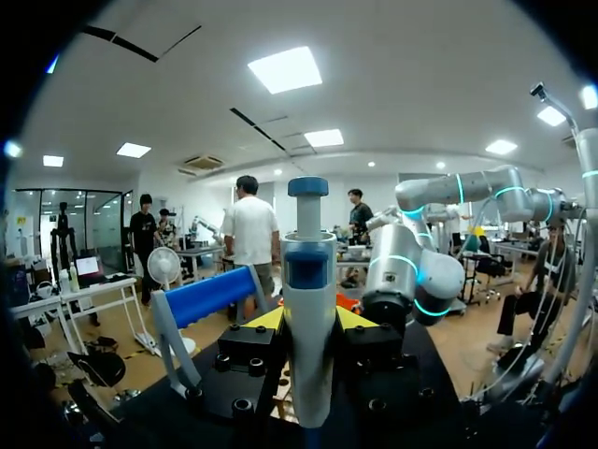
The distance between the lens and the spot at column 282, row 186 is 5.9 meters.
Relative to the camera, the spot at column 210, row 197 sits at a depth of 5.6 meters.
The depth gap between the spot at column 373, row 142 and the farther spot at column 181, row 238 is 1.0 meters.
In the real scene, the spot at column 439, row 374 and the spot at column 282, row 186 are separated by 6.0 meters, point to point.
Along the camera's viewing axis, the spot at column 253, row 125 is 2.6 meters out.
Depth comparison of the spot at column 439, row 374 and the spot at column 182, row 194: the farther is the spot at column 182, row 194.
